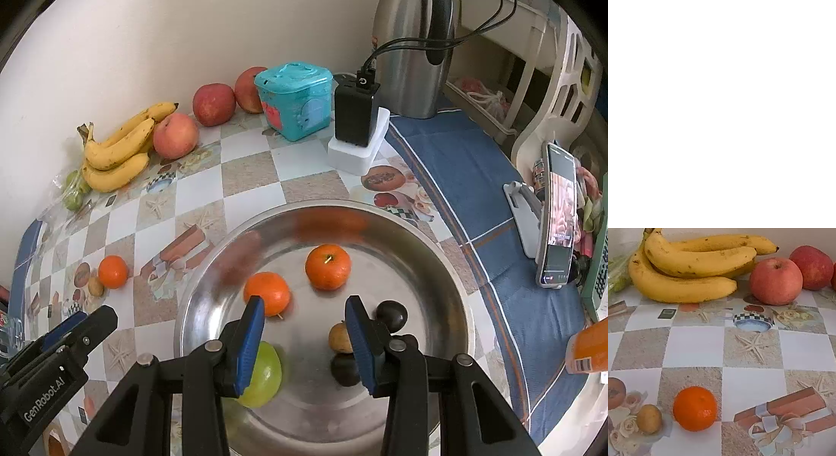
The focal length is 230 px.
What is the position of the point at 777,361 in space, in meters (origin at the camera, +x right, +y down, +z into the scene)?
(0.061, 0.021, 0.254)

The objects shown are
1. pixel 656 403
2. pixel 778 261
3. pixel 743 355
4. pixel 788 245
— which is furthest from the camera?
pixel 788 245

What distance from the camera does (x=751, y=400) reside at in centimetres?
22.2

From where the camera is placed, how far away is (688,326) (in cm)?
29.2

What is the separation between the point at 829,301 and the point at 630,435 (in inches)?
13.22

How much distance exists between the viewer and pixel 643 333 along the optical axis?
288mm

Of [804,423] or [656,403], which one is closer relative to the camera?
[804,423]

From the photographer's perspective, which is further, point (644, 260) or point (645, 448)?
point (644, 260)

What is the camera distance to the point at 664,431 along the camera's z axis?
0.203 m

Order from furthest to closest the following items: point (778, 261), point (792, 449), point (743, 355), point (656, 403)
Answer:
point (778, 261) > point (743, 355) > point (656, 403) > point (792, 449)

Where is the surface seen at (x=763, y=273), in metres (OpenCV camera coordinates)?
(0.050, -0.094, 0.299)

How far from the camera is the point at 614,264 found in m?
0.350

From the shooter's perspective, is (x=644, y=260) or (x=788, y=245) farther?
(x=788, y=245)

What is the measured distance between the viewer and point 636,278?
32.2 cm

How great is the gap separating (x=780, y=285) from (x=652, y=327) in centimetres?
16.9

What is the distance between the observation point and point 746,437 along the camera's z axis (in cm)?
19.6

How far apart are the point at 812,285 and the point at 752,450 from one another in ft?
0.895

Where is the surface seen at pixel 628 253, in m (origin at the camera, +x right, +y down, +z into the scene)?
(-0.180, -0.179, 0.397)

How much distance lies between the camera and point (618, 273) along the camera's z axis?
1.055 feet

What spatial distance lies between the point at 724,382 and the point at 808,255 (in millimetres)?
243

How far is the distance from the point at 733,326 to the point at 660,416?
0.141 metres

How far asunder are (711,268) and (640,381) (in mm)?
167

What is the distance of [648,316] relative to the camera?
0.312 m
